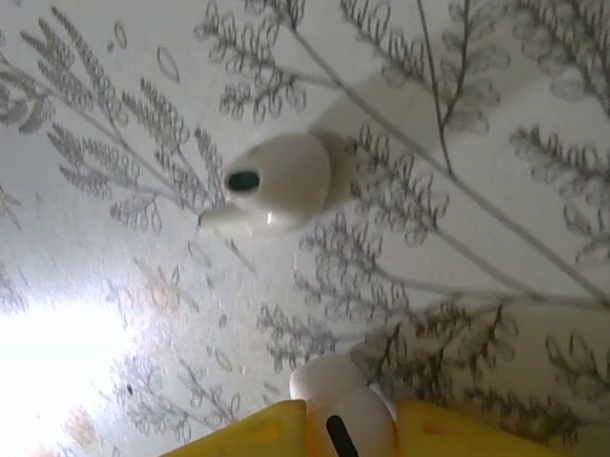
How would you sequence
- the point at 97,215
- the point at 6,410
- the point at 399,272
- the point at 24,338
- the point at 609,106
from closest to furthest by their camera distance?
the point at 609,106 → the point at 399,272 → the point at 97,215 → the point at 24,338 → the point at 6,410

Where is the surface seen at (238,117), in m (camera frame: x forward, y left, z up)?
(0.097, 0.011, 0.019)

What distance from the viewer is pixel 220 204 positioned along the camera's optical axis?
0.348 feet

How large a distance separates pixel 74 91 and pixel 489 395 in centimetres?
10.2

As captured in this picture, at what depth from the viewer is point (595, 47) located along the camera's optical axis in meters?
0.06

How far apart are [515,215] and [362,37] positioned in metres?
0.03

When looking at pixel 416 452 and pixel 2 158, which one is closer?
pixel 416 452

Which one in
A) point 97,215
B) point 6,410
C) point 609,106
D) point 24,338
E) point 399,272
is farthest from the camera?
point 6,410

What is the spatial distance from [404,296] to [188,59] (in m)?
0.06

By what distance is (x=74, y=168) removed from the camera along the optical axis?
0.13 m

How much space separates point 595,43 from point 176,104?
0.235ft

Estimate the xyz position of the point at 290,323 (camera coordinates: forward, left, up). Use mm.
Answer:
(105, 3, -18)

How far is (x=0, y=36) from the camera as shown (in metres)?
0.13

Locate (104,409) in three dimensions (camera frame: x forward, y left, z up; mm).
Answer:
(155, 54, -49)

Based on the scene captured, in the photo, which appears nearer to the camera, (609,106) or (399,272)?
(609,106)

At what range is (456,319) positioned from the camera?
0.08 m

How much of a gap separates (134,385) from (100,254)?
0.04m

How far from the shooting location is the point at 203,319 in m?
0.12

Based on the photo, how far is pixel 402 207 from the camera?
8.4 centimetres

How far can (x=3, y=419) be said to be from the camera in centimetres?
19.8

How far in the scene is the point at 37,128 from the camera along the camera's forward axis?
0.13 m

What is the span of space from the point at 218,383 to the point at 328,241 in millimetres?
48
